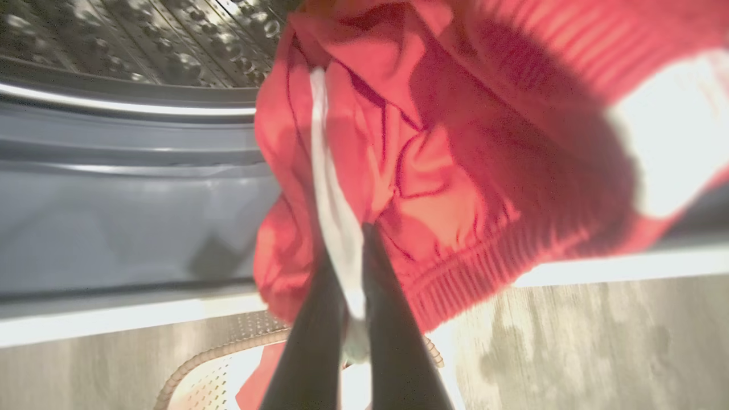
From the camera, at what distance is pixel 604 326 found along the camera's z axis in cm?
55.7

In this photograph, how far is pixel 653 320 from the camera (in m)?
0.593

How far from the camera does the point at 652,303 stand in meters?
0.600

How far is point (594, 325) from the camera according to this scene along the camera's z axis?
0.553m

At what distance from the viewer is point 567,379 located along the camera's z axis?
0.519 meters

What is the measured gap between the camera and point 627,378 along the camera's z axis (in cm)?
55.1

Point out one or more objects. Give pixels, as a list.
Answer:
- perforated steel drum (143, 40)

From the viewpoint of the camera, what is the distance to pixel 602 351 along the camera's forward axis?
544 mm
